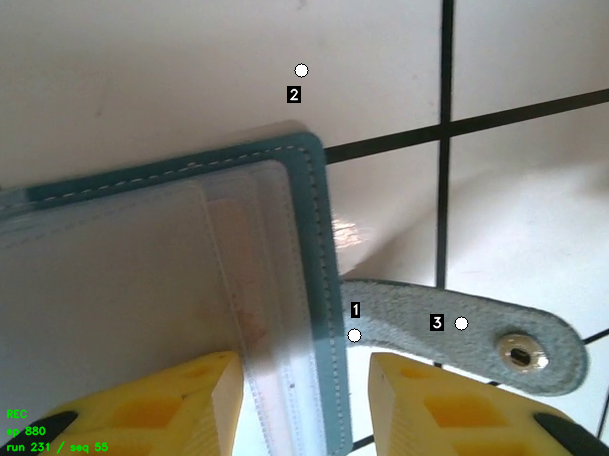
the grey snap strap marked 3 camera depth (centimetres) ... 9.8
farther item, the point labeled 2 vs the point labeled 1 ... point labeled 1
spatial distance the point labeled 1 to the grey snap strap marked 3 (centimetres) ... 2.9
